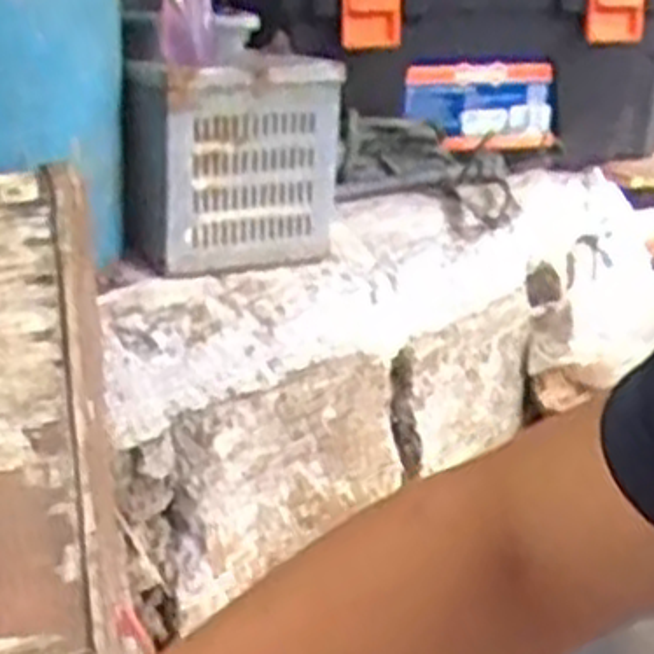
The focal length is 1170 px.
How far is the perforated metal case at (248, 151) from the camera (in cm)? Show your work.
Edges: (125, 162), (338, 162)
Physical size ≈ 16.7 cm
Size in pixels = 338 − 125 = 213 px
Distance from the camera = focal length × physical size / size in pixels = 1170 × 16.7 / 213 = 91.7 cm
